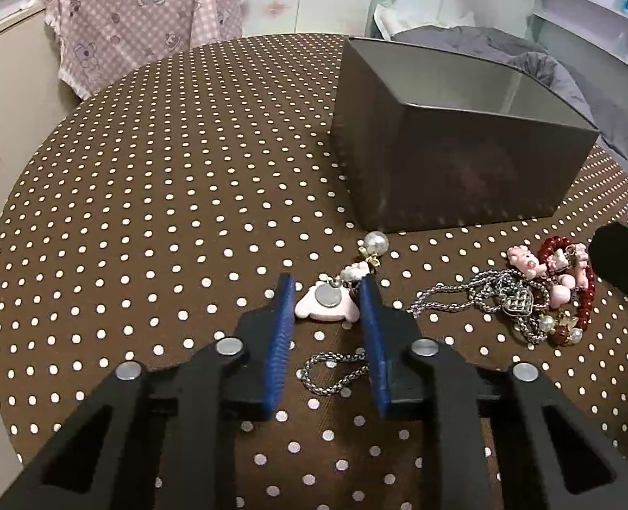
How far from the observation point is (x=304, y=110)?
0.231 meters

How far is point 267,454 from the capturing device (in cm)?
9.1

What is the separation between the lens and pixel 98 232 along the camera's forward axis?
13.7 cm

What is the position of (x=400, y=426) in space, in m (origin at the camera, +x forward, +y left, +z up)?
(0.101, -0.028, -0.060)

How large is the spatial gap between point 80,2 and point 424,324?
3.469ft

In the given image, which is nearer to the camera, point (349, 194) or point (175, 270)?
point (175, 270)

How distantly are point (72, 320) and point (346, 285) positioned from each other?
4.43 inches

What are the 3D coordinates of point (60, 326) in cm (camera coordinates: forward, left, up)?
(10.4, 10.1, -3.4)

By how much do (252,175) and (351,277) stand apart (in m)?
0.084

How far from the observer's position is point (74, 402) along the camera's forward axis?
88mm

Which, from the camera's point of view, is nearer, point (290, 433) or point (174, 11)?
point (290, 433)

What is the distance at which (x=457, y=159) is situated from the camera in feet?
0.432

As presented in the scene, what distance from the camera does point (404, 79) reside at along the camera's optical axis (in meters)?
0.189

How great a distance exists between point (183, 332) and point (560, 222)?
225 millimetres

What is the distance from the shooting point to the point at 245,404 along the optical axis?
0.069m

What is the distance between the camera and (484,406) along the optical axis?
0.066 metres

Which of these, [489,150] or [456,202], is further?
[456,202]
